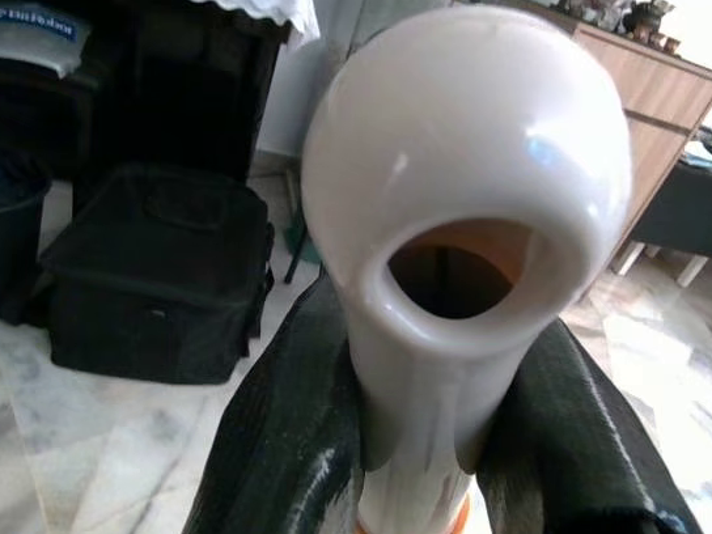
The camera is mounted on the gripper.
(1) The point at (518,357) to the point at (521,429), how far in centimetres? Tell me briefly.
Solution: Around 0.9 cm.
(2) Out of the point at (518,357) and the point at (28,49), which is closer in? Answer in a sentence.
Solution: That's the point at (518,357).
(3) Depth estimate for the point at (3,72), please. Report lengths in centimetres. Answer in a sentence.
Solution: Its depth is about 94.4 cm.
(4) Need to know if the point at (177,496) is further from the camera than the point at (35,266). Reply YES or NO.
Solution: NO
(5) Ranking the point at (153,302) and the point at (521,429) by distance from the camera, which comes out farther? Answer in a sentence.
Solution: The point at (153,302) sits farther back.
